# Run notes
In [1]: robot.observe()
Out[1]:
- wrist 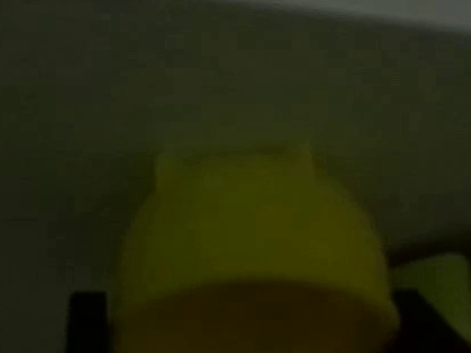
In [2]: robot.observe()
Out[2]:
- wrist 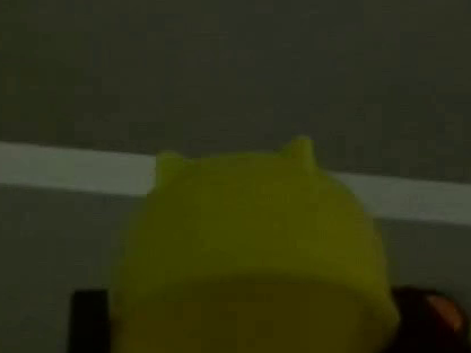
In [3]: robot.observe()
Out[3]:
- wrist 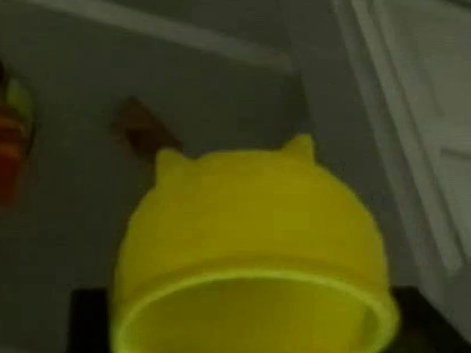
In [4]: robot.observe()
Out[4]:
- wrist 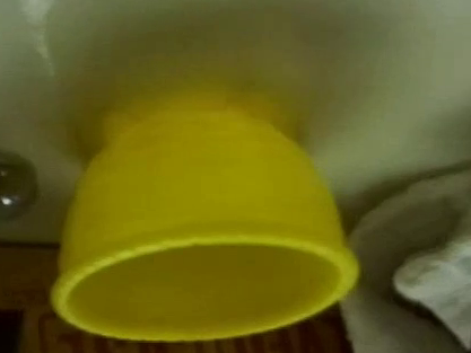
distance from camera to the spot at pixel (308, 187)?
6.1 inches
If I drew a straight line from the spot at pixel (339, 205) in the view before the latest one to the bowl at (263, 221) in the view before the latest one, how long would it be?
0.7 inches
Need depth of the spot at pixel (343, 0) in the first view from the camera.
5.6 inches
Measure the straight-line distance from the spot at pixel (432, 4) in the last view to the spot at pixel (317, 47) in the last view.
0.8 inches
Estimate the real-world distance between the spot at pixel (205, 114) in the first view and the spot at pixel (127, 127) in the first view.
0.6 inches
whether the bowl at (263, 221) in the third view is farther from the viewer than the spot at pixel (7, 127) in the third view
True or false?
False
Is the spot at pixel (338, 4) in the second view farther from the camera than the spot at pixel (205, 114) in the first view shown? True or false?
True
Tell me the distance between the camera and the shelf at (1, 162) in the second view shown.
11.3 inches
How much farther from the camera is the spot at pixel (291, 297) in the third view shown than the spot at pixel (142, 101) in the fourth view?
1.0 inches
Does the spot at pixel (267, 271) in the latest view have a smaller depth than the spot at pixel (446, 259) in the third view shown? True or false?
True
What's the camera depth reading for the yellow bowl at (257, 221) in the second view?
6.0 inches
